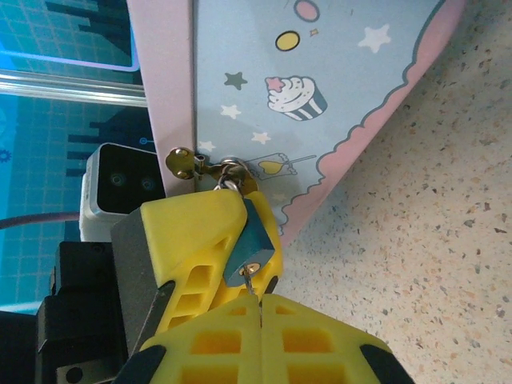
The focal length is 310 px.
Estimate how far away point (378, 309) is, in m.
0.177
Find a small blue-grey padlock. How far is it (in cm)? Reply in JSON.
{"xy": [253, 251], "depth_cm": 10.6}
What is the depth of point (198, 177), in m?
0.125
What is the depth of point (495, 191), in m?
0.118
